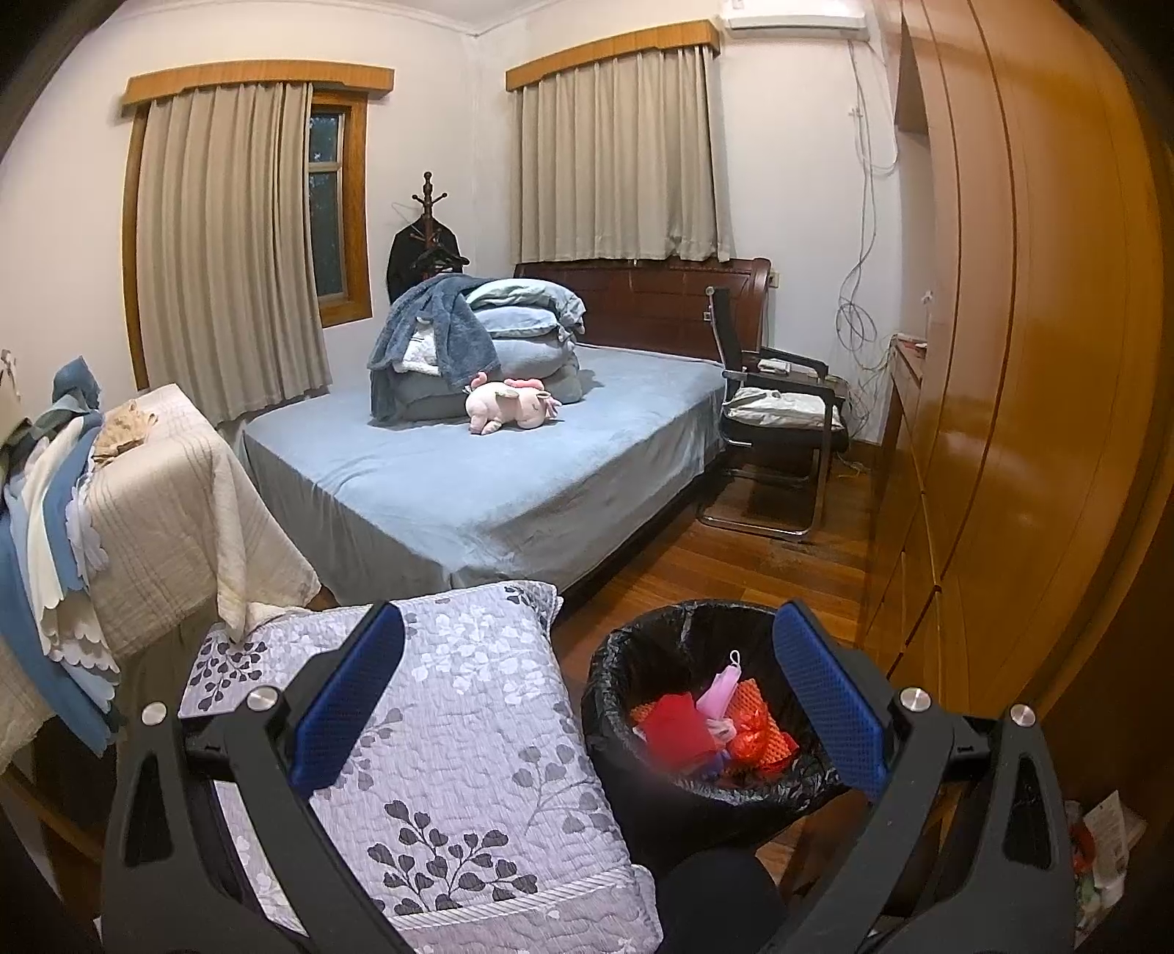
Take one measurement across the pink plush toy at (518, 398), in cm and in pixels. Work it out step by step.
Real span: about 28.0 cm
Opposite edges: (466, 405), (550, 395)
Apparent span = sqrt((550 - 466)^2 + (405 - 395)^2) = 85 px
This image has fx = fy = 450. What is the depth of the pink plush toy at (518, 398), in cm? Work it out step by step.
Distance from the camera = focal length * real span / apparent span = 450 * 28.0 / 85 = 148.2 cm
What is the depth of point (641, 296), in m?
2.511
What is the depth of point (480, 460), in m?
1.235
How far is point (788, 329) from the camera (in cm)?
220.7
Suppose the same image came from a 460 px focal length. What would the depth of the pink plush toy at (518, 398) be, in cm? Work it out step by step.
Distance from the camera = focal length * real span / apparent span = 460 * 28.0 / 85 = 151.5 cm
